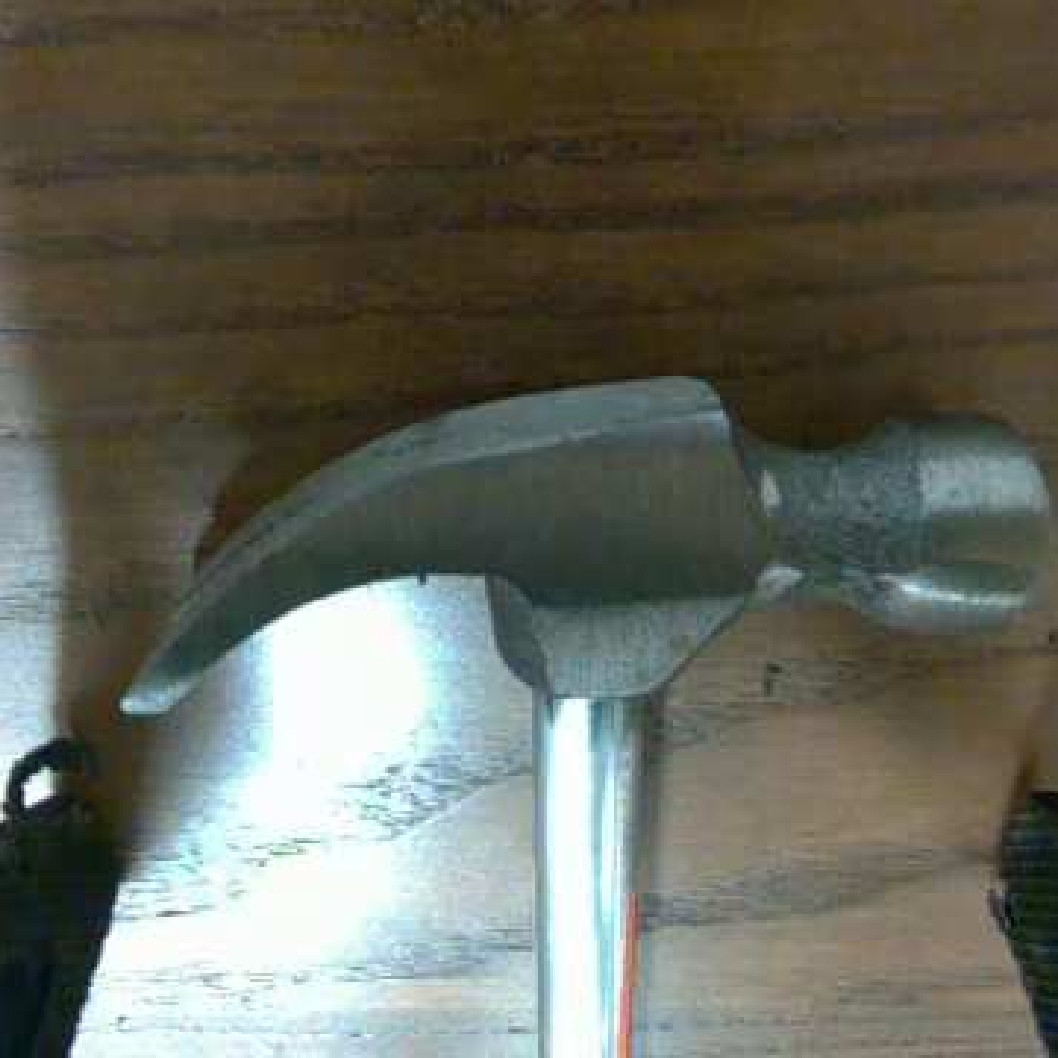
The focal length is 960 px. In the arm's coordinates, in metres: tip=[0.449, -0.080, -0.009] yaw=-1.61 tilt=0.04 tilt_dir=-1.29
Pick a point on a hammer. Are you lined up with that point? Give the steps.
Hammer: pixel (636, 524)
Spot straight below the gripper: (544, 875)
Gap right in the picture ≈ 0.006 m
Gap up in the picture ≈ 0.043 m
Picture right, in the arm's axes = (cos(yaw), sin(yaw)) = (cos(-1.61), sin(-1.61)) = (-0.039, -0.999)
Picture up, in the arm's axes = (-sin(yaw), cos(yaw)) = (0.999, -0.039)
Move = gap right × picture right + gap up × picture up = 0.006 × (-0.039, -0.999) + 0.043 × (0.999, -0.039) = (0.043, -0.008) m
Goal = tip + move = (0.449, -0.080) + (0.043, -0.008) = (0.492, -0.088) m
Distance to move = √(0.043² + (-0.008)²) = 0.044 m
Lined up (within 0.02 m)? 0.044 ≥ 0.02, so no
